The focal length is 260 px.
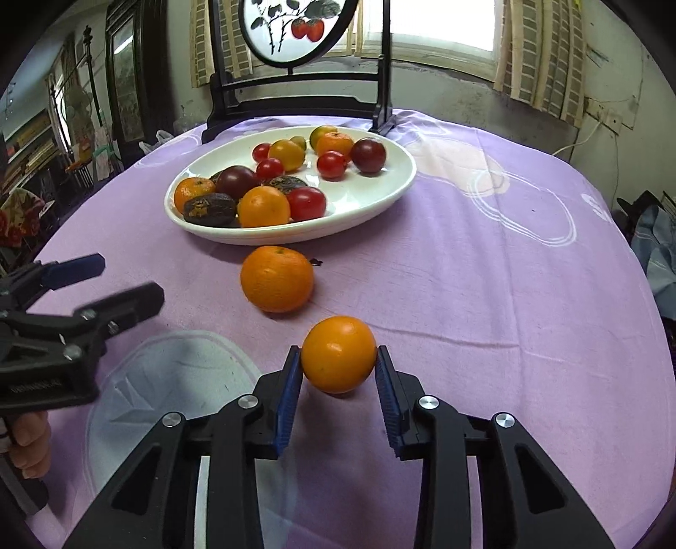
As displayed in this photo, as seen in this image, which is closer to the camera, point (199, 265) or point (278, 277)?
point (278, 277)

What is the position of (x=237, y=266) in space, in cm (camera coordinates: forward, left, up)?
(18.5, 7.6, 1.6)

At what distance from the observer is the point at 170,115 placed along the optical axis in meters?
1.054

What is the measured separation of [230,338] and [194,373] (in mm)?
32

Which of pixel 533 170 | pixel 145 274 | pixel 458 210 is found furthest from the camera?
pixel 533 170

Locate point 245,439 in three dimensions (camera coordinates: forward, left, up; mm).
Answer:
(60, 26, -42)

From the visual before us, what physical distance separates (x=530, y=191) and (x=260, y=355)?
347 millimetres

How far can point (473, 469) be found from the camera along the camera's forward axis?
0.094m

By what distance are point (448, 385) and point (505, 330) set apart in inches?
2.34

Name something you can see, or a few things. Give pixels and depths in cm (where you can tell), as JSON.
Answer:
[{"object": "small orange", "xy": [339, 354], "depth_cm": 10.4}, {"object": "framed screen", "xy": [296, 31]}, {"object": "plate", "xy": [372, 202]}, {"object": "mandarin", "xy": [277, 278], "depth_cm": 13.9}]

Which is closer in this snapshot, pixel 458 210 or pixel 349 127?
pixel 458 210

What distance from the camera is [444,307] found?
0.525 ft

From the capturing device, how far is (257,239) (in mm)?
162

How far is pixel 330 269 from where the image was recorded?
7.16 inches

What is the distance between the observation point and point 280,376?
0.094 m

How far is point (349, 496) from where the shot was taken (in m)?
0.092

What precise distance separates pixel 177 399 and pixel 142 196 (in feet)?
1.016

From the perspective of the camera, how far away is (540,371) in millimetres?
123
